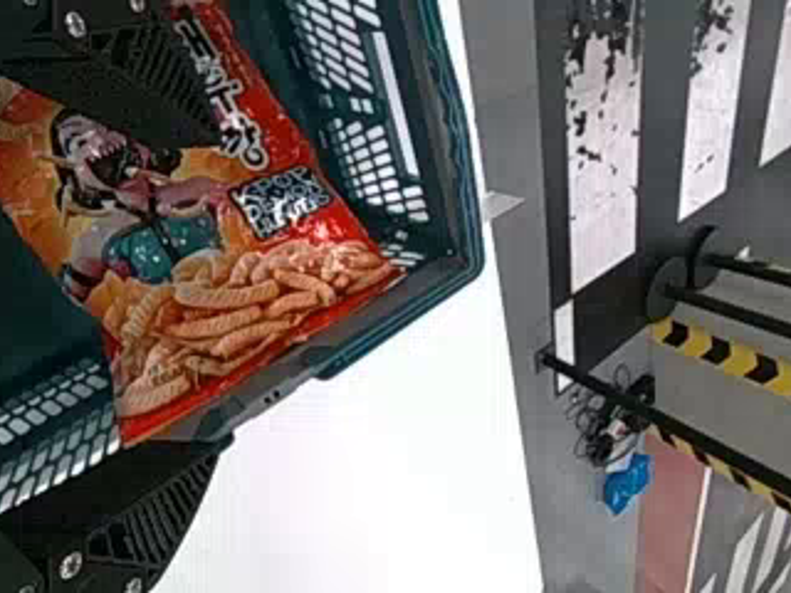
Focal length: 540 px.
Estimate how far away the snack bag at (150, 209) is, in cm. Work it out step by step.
Actual span ≈ 14.8 cm
Endpoints: (50, 269), (293, 126)
Span in pixels = √((293 - 50)² + (269 - 126)²) = 282 px
Distance from the camera = focal length · actual span / span in pixels = 540 · 14.8 / 282 = 28.3 cm
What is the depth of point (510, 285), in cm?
180.7
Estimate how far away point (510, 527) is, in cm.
79.1
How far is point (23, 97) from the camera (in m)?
0.263
